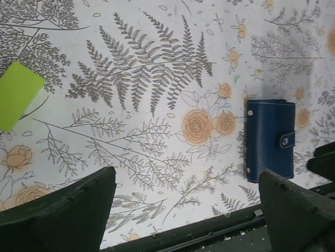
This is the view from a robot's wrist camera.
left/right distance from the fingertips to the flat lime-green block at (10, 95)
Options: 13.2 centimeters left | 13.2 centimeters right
13.2 centimeters left

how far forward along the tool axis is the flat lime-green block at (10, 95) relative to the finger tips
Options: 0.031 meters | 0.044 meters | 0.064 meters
0.064 meters

